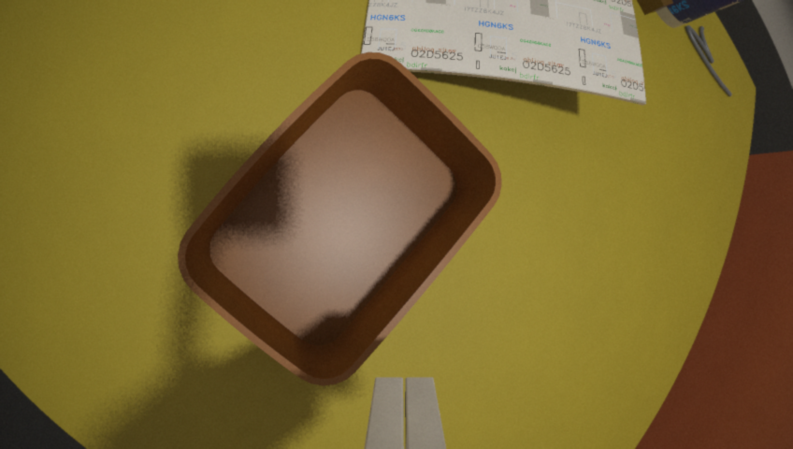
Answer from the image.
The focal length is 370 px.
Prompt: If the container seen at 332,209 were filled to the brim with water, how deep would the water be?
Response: about 4.2 centimeters

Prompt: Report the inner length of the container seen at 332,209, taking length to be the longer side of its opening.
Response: about 12.0 centimeters

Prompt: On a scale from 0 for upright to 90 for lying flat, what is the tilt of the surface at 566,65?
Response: about 70°

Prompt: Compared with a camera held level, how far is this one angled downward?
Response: about 75°

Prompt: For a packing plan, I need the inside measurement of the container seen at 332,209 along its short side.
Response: about 8.3 centimeters

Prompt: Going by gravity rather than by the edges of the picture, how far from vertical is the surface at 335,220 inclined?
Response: about 90°

